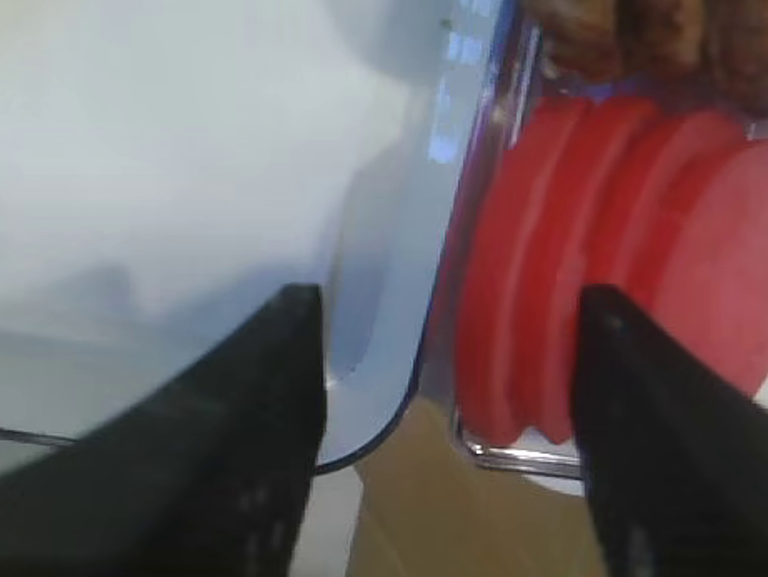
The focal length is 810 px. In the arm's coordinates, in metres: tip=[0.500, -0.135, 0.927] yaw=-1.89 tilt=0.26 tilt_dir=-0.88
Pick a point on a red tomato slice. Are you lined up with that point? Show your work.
Red tomato slice: at (510, 212)
Spot straight below the gripper: (397, 215)
Offset right in the picture ≈ 0.019 m
Offset up in the picture ≈ 0.012 m
Picture right, in the arm's axes = (cos(yaw), sin(yaw)) = (cos(-1.89), sin(-1.89)) = (-0.314, -0.949)
Picture up, in the arm's axes = (-sin(yaw), cos(yaw)) = (0.949, -0.314)
Move = offset right · picture right + offset up · picture up = 0.019 · (-0.314, -0.949) + 0.012 · (0.949, -0.314) = (0.005, -0.022) m
New position = tip + move = (0.500, -0.135) + (0.005, -0.022) = (0.505, -0.157) m
Length of the move = √(0.005² + (-0.022)²) = 0.023 m
Lined up (within 0.02 m)? 0.023 ≥ 0.02, so no
